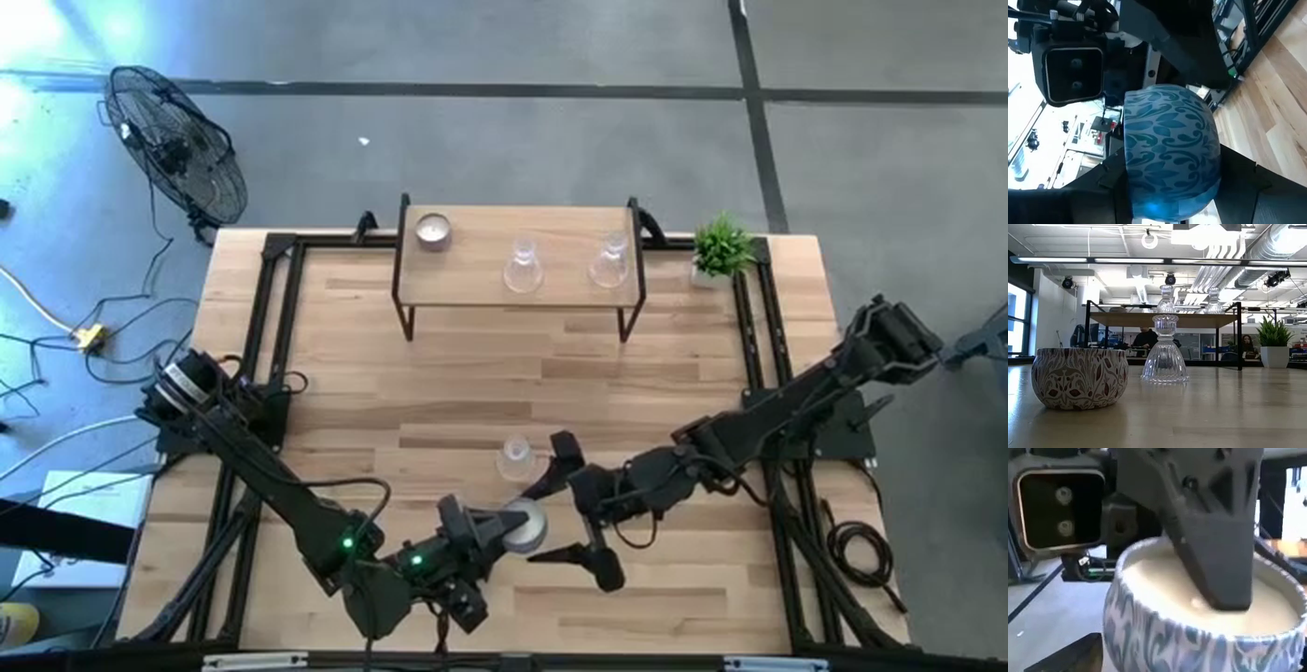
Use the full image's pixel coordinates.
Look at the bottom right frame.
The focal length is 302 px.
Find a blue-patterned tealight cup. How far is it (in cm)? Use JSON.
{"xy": [1203, 643], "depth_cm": 7.6}
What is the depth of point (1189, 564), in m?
0.107
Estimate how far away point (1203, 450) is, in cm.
11.7
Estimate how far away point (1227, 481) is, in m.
0.122
